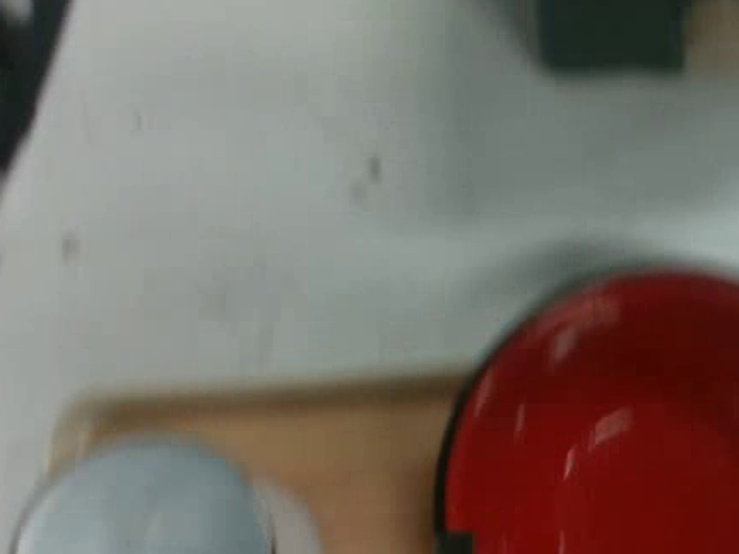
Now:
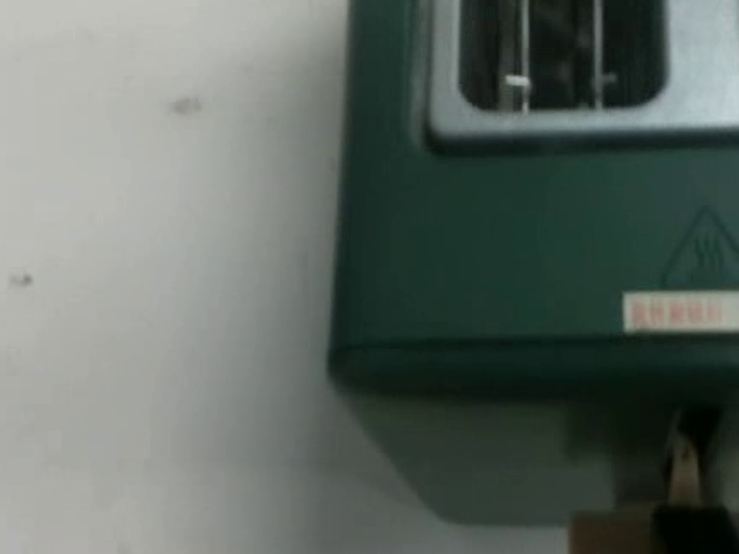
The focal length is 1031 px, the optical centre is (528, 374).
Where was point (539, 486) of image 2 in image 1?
out of view
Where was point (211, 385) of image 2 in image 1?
[367, 14]
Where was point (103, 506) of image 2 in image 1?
[300, 100]
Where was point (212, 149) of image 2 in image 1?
out of view
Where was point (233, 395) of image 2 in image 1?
[384, 20]
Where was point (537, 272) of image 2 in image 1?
out of view
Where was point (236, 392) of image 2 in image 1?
[387, 17]
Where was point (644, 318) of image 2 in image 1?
out of view
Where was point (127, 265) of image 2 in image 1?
out of view
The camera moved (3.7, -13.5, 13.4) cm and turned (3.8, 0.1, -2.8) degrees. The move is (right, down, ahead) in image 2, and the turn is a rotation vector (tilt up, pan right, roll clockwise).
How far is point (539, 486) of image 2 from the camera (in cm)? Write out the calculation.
Match in image 1: out of view, so can't triangulate
Estimated depth ≈ 24.2 cm
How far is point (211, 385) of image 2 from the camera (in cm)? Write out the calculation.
Match in image 1: (367, 14)
Lens distortion: small
Corrected for the turn = (367, 14) rotated by (-3.8, -0.1, 2.8) degrees = (384, 82)
Disparity in y = 82 - 385 = -303 px
Pixels from centre = 82 - 374 = -292 px
Depth = (focal length · move down - pixels from centre · move ahead) / disparity = (1031 · (-13.5) - (-292) · 13.4) / (-303) = (-13918.5 - (-3912.8)) / (-303) = -10005.7 / (-303) = 33.0 cm
